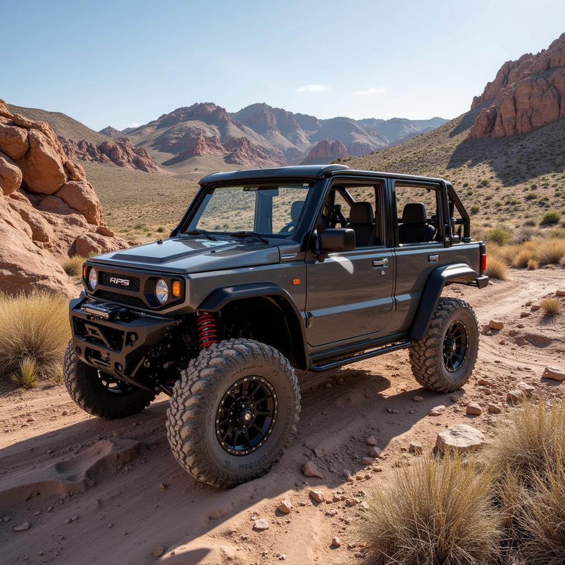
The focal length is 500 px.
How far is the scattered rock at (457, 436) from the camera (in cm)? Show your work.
Edge pixels: (437, 437), (484, 438)
True size ≈ 37.2 cm
Apparent size = sqrt((484 - 437)^2 + (438 - 437)^2) = 47 px
Distance = focal length * true size / apparent size = 500 * 37.2 / 47 = 395.7 cm
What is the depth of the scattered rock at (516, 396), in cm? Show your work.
Edge pixels: (506, 396), (524, 396)
True size ≈ 17.9 cm
Apparent size = 524 - 506 = 18 px
Distance = focal length * true size / apparent size = 500 * 17.9 / 18 = 497.2 cm
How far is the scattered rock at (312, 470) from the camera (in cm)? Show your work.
Edge pixels: (302, 472), (321, 472)
True size ≈ 13.8 cm
Apparent size = 321 - 302 = 19 px
Distance = focal length * true size / apparent size = 500 * 13.8 / 19 = 363.2 cm
